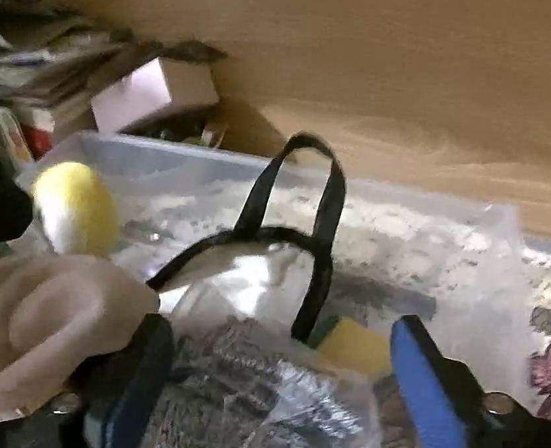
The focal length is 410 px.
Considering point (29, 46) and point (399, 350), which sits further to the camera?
point (29, 46)

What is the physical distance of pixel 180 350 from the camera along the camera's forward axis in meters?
0.132

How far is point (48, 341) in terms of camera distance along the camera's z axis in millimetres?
97

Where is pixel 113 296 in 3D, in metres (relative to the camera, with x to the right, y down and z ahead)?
(-0.046, 0.021, 0.109)

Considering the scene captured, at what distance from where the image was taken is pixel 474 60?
237mm

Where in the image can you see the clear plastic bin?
[171,162]

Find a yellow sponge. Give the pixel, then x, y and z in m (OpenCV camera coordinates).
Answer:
(357, 343), at (0.032, 0.046, 0.150)

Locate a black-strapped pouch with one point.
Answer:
[290,223]

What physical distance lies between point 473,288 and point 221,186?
0.160 m

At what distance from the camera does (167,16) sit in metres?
0.295

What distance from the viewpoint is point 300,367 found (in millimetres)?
120

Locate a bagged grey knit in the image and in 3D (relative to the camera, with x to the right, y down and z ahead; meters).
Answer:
(265, 418), at (-0.003, 0.057, 0.109)

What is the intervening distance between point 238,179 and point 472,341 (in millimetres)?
153

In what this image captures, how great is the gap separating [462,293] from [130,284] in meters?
0.183

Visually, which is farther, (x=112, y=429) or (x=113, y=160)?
(x=113, y=160)

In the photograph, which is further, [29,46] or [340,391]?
[29,46]

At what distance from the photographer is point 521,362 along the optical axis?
0.571 ft

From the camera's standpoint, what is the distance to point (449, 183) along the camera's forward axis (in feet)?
0.971

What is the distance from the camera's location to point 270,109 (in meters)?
0.316

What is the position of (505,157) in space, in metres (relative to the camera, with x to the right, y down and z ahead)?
(0.172, -0.050, 0.267)

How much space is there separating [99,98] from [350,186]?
20.3 centimetres
